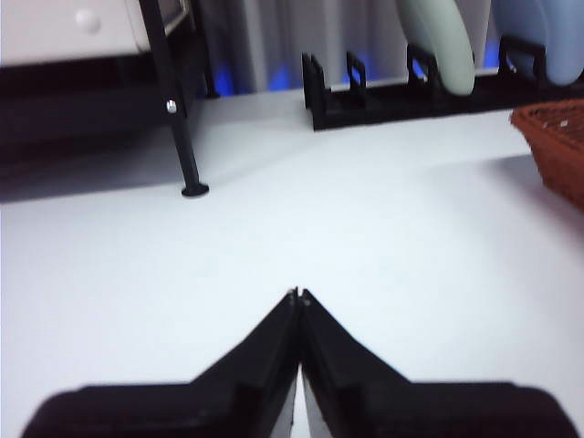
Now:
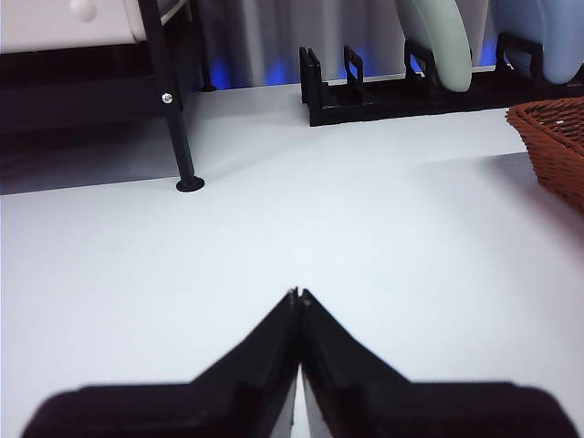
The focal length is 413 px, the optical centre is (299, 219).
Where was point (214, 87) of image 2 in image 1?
[218, 94]
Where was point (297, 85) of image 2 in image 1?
[300, 91]
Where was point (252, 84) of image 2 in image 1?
[255, 90]
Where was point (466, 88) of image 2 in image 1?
[469, 92]
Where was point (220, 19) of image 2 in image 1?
[223, 27]
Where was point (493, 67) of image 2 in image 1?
[496, 71]
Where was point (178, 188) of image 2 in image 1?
[183, 194]
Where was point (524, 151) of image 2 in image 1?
[528, 152]
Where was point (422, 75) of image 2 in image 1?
[425, 79]
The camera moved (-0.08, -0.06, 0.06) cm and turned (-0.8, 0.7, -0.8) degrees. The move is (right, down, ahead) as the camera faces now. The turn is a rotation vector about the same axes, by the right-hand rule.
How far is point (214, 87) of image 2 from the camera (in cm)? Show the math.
Same point in image 1: (218, 94)
Lens distortion: small
Without the rotation = (218, 94) rotated by (0.8, -0.7, 0.8) degrees = (214, 86)
Disparity in y = 86 - 87 = -1 px, too small to triangulate
Depth by eye ≈ 74.4 cm
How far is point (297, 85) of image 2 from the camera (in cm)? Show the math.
Same point in image 1: (300, 91)
Lens distortion: small
Without the rotation = (300, 91) rotated by (0.8, -0.7, 0.8) degrees = (297, 85)
Disparity in x = 297 - 297 = 0 px, too small to triangulate
Depth by eye ≈ 73.3 cm
